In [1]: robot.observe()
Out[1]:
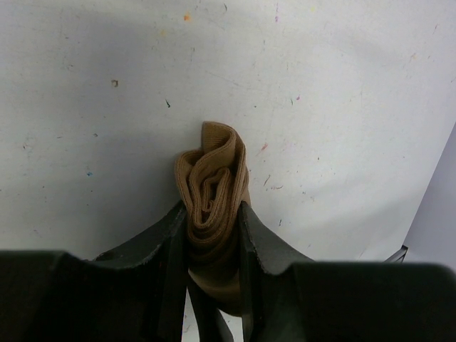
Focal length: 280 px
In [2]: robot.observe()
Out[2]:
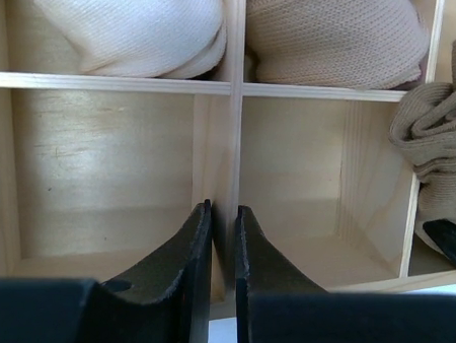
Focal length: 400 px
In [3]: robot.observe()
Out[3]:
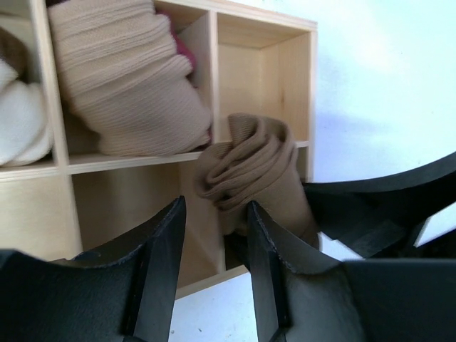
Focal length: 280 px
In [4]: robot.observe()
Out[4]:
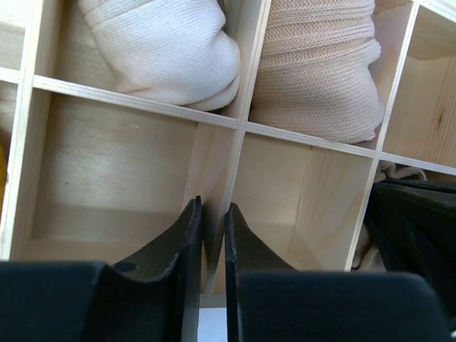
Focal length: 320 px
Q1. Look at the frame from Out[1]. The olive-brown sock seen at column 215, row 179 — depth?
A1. The camera is 14.5 centimetres from the olive-brown sock seen at column 215, row 179.

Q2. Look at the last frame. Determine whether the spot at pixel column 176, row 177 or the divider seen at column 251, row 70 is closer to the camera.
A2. The divider seen at column 251, row 70 is nearer the lens.

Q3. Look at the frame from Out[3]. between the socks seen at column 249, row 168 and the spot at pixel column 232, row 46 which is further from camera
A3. The spot at pixel column 232, row 46, I'd say.

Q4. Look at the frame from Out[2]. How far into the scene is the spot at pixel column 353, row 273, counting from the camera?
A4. Around 16.5 centimetres.

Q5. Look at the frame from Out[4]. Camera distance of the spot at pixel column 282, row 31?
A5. Looks like 13.1 centimetres.

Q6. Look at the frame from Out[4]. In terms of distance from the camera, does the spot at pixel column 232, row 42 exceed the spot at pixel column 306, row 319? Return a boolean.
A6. True

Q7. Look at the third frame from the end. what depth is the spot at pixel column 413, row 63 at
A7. 13.3 centimetres from the camera.

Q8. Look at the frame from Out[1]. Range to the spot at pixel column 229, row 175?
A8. The depth is 14.7 centimetres.

